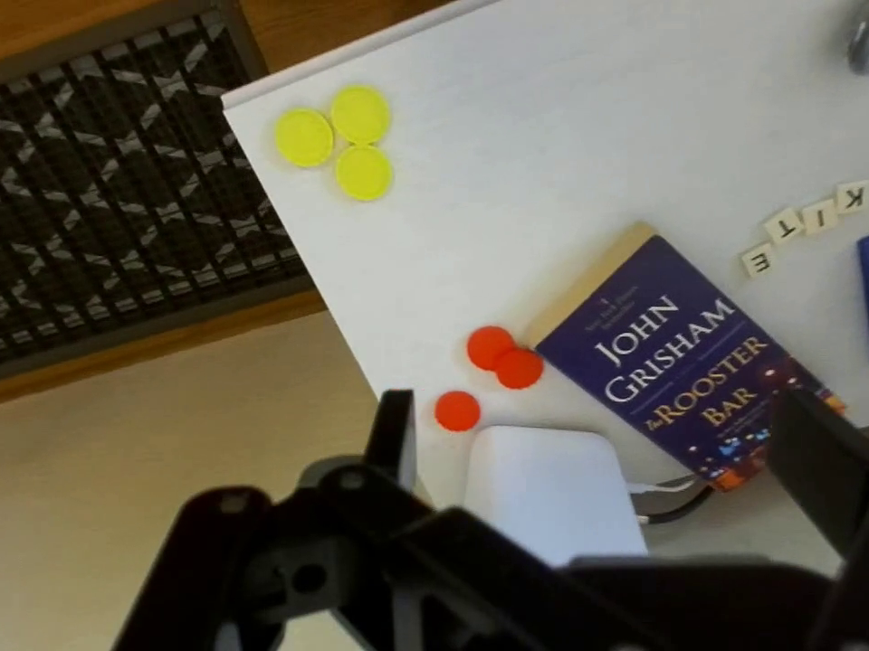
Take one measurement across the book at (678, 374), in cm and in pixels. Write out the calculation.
True size ≈ 10.2 cm
Edges: (632, 425), (740, 308)
Size in pixels = √((740 − 632)² + (425 − 308)²) = 159 px
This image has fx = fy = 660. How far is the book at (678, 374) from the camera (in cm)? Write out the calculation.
Distance from the camera = focal length × true size ÷ size in pixels = 660 × 10.2 ÷ 159 = 42.3 cm
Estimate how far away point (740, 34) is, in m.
0.353
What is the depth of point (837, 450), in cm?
13.2
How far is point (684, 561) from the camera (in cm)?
9.8
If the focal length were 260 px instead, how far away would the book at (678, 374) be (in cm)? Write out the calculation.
Distance from the camera = focal length × true size ÷ size in pixels = 260 × 10.2 ÷ 159 = 16.7 cm
